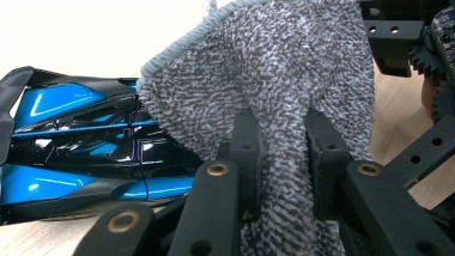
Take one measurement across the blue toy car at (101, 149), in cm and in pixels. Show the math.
Physical size ≈ 5.9 cm
Edges: (101, 78), (101, 203)
Apparent size = 203 - 78 = 125 px
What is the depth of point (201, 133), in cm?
9.8
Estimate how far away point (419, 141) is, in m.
0.106
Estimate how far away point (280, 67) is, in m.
0.088
